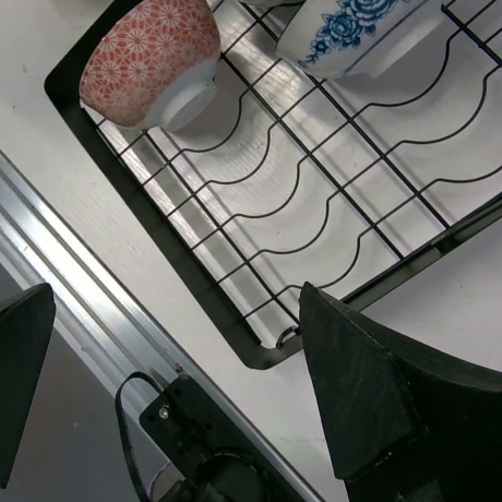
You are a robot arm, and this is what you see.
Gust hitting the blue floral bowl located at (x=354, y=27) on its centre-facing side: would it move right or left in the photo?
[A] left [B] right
B

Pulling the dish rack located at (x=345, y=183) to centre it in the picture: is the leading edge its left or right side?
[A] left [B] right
A

